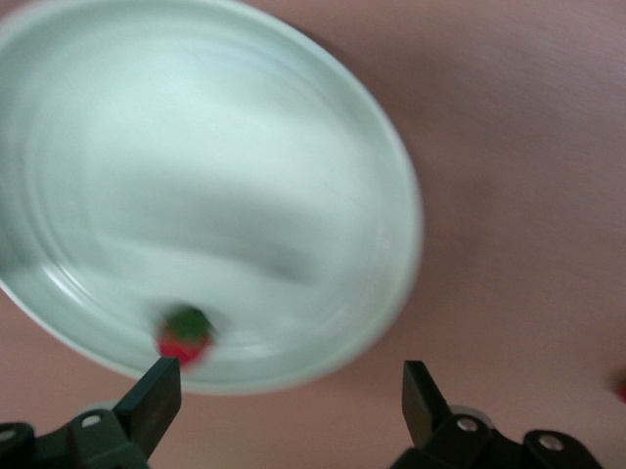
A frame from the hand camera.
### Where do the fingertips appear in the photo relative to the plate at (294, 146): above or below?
below

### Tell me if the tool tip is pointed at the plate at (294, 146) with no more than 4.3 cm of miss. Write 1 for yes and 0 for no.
0

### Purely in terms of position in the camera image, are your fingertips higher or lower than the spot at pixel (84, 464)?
higher

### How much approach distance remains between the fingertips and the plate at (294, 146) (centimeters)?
1.3

